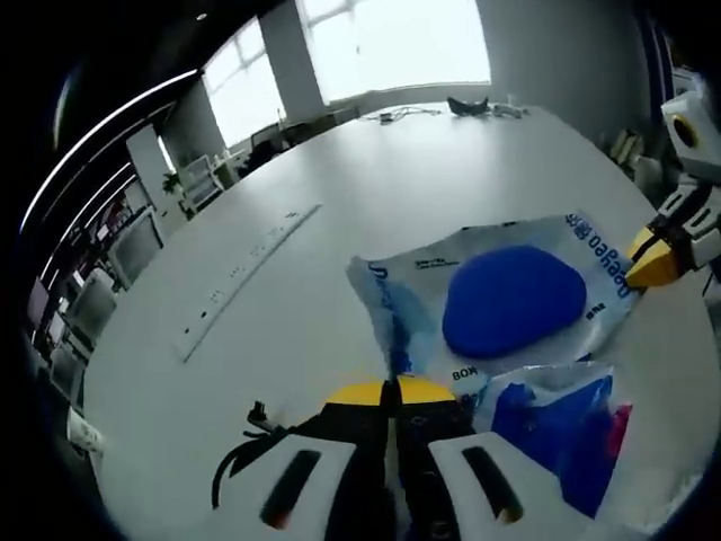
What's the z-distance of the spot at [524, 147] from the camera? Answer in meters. About 0.401 m
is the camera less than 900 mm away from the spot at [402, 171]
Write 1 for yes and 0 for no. 1
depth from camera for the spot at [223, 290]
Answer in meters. About 0.250 m
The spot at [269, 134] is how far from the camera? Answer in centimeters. About 204.4 cm
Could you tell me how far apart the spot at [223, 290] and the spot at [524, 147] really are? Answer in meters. About 0.612 m
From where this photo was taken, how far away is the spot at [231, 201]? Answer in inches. About 21.2 in
